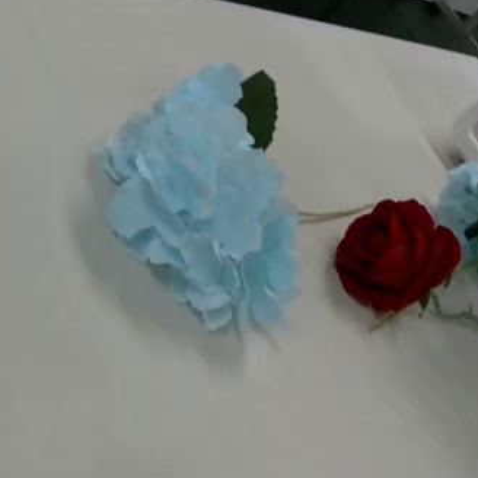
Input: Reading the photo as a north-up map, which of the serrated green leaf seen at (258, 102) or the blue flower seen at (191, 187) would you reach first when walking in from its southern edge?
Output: the blue flower
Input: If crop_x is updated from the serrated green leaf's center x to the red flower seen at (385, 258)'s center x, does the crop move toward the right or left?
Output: right
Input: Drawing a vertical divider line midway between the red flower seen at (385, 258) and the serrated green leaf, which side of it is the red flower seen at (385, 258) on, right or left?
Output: right
